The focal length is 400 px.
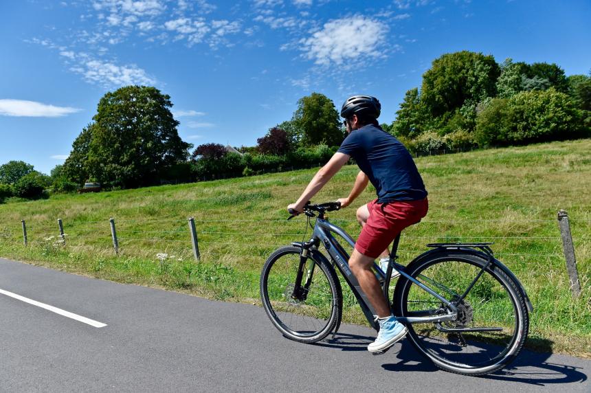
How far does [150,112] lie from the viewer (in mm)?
55062

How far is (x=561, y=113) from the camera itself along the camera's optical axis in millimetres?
45719

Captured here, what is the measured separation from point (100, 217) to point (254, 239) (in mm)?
15487

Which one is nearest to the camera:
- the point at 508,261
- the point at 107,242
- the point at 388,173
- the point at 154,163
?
the point at 388,173

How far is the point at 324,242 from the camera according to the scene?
12.1 ft

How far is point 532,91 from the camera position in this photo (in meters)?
51.1

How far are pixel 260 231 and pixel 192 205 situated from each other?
1154cm

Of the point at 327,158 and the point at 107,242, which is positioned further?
the point at 327,158

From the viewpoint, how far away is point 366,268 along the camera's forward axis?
320cm

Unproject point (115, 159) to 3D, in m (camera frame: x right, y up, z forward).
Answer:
(-23.75, 4.86, 53.25)

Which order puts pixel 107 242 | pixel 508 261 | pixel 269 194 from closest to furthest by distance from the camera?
pixel 508 261, pixel 107 242, pixel 269 194

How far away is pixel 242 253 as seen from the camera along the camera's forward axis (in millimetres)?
13750

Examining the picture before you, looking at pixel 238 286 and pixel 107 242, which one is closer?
pixel 238 286

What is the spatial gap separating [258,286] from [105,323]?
2245mm

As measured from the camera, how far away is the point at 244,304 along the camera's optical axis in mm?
4984

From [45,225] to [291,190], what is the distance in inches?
644

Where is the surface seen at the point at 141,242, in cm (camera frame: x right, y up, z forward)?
(-655, -195, 1719)

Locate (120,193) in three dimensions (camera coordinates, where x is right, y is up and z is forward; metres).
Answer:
(-18.72, 0.33, 43.12)

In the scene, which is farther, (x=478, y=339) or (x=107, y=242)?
(x=107, y=242)

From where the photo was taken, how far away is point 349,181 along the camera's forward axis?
97.0 ft

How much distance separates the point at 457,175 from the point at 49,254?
2368 cm

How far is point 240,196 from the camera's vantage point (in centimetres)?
2798

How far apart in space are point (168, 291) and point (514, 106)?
2060 inches
